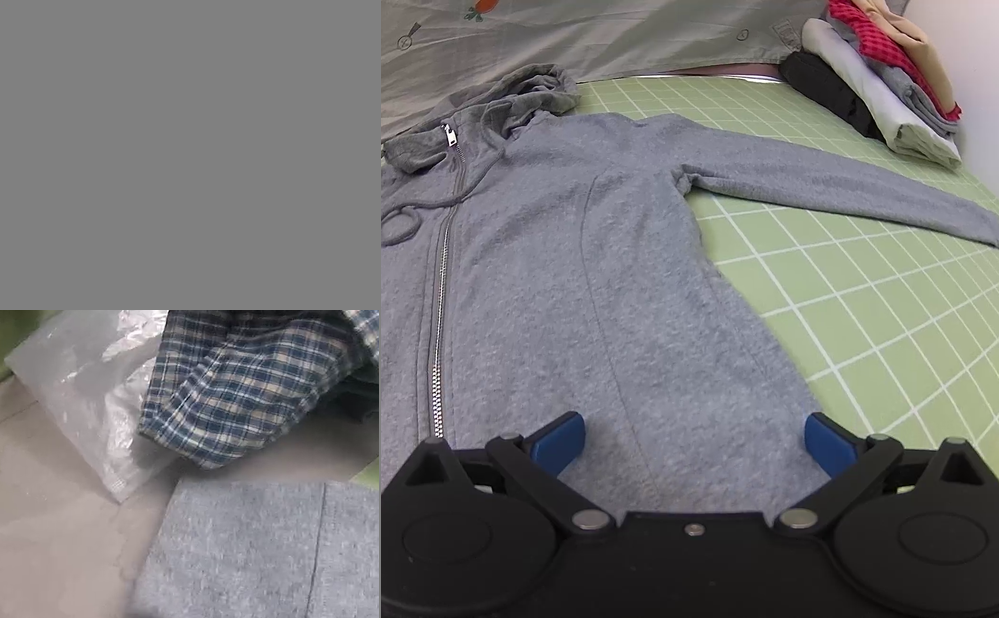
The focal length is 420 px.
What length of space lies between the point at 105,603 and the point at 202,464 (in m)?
0.08

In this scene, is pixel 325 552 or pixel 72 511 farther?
pixel 72 511

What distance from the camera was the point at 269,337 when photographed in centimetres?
20.7

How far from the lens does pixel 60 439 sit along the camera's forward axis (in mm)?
255

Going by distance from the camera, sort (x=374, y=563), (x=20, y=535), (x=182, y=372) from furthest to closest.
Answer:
1. (x=182, y=372)
2. (x=20, y=535)
3. (x=374, y=563)

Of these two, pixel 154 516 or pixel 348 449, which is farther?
pixel 348 449

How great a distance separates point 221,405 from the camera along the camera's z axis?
7.91 inches

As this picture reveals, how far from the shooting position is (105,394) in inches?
9.21

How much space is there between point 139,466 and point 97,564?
0.187 feet

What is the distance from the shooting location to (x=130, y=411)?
230 mm

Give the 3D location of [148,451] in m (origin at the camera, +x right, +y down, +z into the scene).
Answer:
(-0.022, -0.007, 0.223)

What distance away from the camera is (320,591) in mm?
172

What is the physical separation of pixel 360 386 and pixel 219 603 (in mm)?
150

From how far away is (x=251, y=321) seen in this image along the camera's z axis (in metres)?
0.23

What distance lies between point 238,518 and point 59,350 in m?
0.15

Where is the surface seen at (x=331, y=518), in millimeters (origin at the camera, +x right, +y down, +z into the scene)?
(71, 26, 200)

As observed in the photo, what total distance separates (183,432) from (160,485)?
36mm

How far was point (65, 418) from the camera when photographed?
227 mm

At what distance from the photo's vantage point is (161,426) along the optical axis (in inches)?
7.88

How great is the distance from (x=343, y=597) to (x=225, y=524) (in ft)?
0.22

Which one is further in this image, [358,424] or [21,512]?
[358,424]

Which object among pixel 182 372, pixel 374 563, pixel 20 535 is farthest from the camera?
pixel 182 372

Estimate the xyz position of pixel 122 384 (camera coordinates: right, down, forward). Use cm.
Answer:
(-3.9, -4.6, 23.7)
